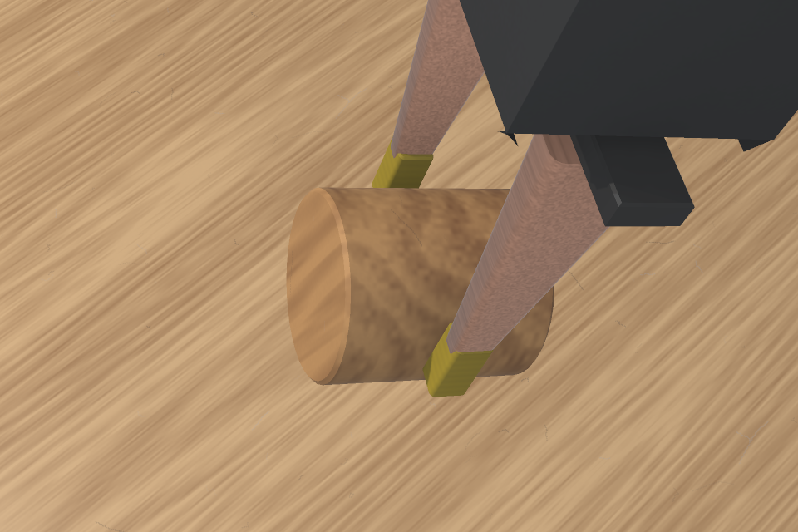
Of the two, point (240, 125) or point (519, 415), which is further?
point (240, 125)

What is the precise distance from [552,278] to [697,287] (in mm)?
272

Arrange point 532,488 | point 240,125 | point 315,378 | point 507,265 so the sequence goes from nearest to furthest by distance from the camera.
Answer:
1. point 507,265
2. point 315,378
3. point 532,488
4. point 240,125

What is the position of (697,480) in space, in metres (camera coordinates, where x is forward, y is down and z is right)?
(0.459, 0.076, 0.106)

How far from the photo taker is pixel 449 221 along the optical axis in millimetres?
278

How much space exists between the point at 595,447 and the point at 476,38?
285mm

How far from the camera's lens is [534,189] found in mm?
217

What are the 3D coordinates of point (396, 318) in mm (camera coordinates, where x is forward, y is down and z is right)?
(270, 11, -1)

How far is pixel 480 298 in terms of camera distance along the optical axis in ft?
0.809

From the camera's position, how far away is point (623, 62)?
18.7 cm

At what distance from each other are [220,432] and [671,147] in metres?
0.220

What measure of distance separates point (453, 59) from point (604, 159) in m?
0.072

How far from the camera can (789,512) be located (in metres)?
0.454

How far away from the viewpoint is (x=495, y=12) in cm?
19.8

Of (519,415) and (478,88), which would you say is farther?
(478,88)

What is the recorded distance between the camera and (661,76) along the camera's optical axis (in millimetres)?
192

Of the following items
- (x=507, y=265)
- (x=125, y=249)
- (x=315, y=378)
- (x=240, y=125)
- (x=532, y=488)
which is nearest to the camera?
(x=507, y=265)

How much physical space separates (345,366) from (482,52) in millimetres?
93

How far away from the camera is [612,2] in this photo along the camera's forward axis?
6.93 inches

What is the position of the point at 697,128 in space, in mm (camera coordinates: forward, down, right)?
(205, -22, 47)

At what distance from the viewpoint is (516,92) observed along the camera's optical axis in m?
0.192

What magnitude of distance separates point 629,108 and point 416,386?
0.288 meters
